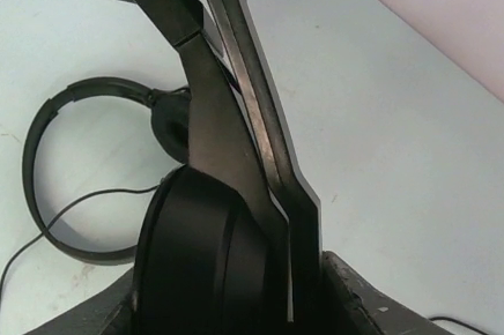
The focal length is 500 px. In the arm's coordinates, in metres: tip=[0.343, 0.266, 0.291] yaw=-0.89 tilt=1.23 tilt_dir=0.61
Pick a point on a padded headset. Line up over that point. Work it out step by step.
Padded headset: pixel (205, 270)
Where the gripper would land: (239, 260)
Gap right in the image ≈ -0.016 m
Gap up in the image ≈ -0.012 m
Image right, in the arm's axes = (cos(yaw), sin(yaw)) = (cos(-0.89), sin(-0.89)) = (0.629, -0.777)
Image up, in the arm's axes = (-sin(yaw), cos(yaw)) = (0.777, 0.629)
Move = gap right · image right + gap up · image up = -0.016 · (0.629, -0.777) + (-0.012) · (0.777, 0.629) = (-0.019, 0.005) m
Goal = tip + move = (0.343, 0.266) + (-0.019, 0.005) = (0.324, 0.271) m
Length of the move = √((-0.019)² + 0.005²) = 0.01965 m
Lined up before the move (within 0.02 m)? 0.01965 < 0.02, so yes
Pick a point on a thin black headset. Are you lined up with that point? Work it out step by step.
Thin black headset: pixel (51, 119)
Where the gripper would land: (239, 260)
Gap right in the image ≈ -0.114 m
Gap up in the image ≈ 0.183 m
Image right, in the arm's axes = (cos(yaw), sin(yaw)) = (cos(-0.89), sin(-0.89)) = (0.629, -0.777)
Image up, in the arm's axes = (-sin(yaw), cos(yaw)) = (0.777, 0.629)
Move = gap right · image right + gap up · image up = -0.114 · (0.629, -0.777) + 0.183 · (0.777, 0.629) = (0.070, 0.204) m
Goal = tip + move = (0.343, 0.266) + (0.070, 0.204) = (0.413, 0.470) m
Length of the move = √(0.070² + 0.204²) = 0.216 m
Lined up (within 0.02 m)? 0.216 ≥ 0.02, so no
